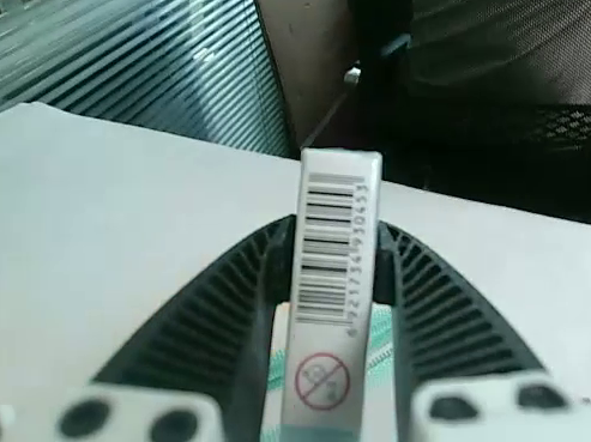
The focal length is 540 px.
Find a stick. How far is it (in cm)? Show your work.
Location: (330, 265)
Edges: (290, 294), (372, 301)
Size in the image = sqrt((372 - 290)**2 + (301 - 294)**2) = 82 px
Physical size ~ 1.8 cm
Distance from the camera = focal length * physical size / size in the image = 540 * 1.8 / 82 = 11.9 cm
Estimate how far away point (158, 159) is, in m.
0.650
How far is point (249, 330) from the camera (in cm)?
9.3
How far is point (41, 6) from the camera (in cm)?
89.3
